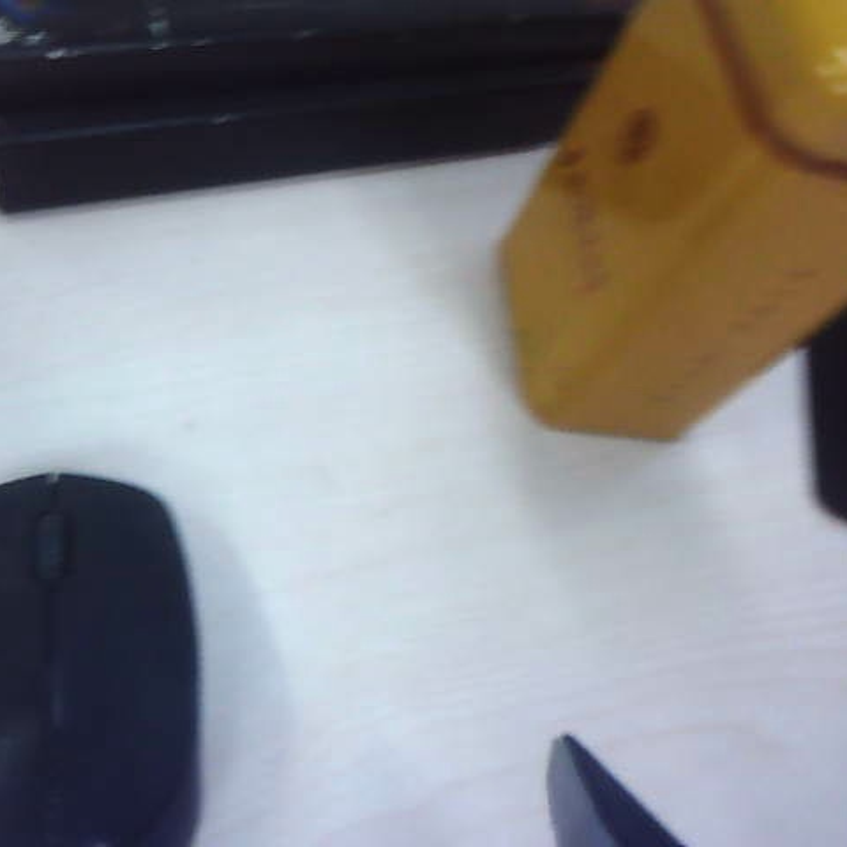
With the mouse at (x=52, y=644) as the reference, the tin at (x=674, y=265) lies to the right in the picture.
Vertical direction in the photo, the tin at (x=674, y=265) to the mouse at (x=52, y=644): down.
